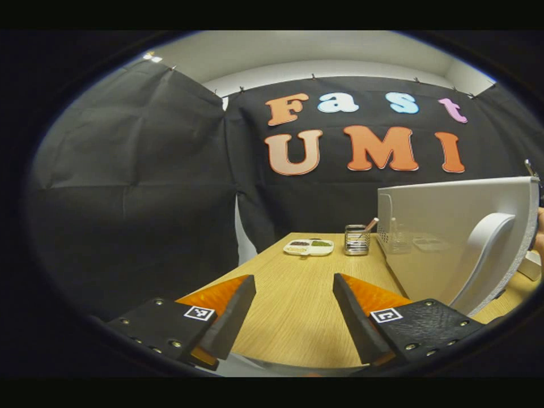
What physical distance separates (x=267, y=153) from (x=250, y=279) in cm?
99.6

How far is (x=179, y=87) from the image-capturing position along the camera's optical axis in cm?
72.8

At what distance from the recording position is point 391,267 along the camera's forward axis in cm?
34.1

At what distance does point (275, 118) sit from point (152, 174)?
79.0 centimetres

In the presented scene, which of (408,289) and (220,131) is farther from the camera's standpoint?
(220,131)

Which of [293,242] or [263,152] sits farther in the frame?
[263,152]

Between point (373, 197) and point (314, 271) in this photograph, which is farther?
point (373, 197)

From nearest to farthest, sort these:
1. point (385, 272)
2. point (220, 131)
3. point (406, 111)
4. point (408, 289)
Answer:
point (408, 289)
point (385, 272)
point (406, 111)
point (220, 131)

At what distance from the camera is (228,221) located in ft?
3.539

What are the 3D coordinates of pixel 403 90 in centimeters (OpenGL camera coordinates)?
(77.2, 80.8, -66.9)

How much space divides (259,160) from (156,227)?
28.47 inches

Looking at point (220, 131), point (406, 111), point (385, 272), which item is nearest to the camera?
point (385, 272)

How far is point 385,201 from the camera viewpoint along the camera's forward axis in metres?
0.438

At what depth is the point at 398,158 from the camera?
717 mm

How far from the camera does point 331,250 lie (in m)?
0.552

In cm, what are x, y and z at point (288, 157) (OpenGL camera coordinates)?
(9.0, 29.5, -98.3)

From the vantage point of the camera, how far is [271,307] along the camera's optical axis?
28.6cm

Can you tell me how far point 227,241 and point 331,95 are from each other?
1190 millimetres

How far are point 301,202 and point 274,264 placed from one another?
1.700 feet

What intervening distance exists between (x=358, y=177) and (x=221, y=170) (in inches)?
30.51

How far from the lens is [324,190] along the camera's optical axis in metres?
0.902

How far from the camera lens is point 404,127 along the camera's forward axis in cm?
69.0

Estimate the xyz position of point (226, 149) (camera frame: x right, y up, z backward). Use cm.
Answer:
(-30.0, 39.9, -111.2)
